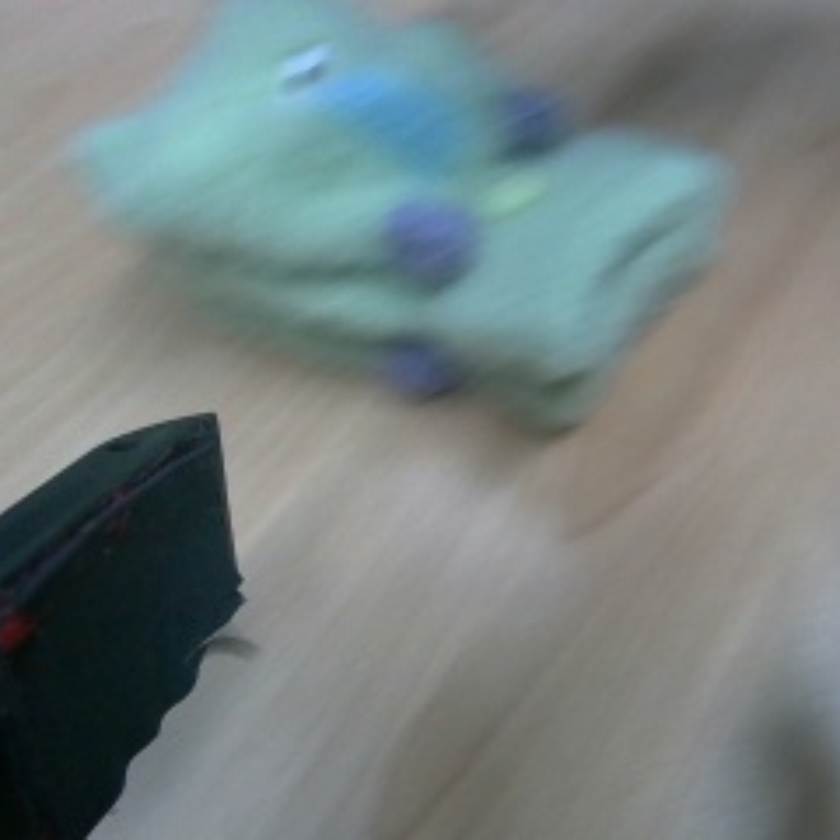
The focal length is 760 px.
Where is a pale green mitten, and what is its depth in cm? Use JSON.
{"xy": [369, 201], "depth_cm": 14.1}
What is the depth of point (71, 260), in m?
0.192
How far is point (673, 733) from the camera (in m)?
0.118
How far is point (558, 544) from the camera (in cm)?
13.8
